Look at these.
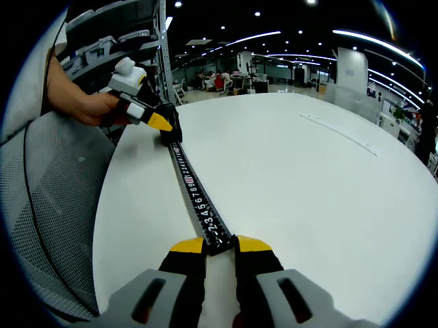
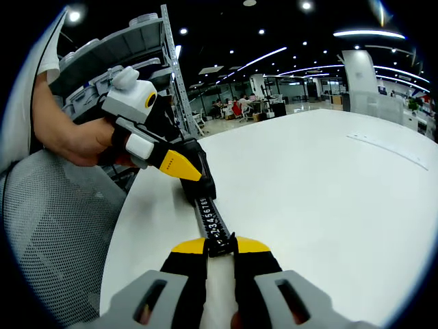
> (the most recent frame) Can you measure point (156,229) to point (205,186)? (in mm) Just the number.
91
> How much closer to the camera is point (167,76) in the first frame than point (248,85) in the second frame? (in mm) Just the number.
4568
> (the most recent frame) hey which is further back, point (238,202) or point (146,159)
point (238,202)
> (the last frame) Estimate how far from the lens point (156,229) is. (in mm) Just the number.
171
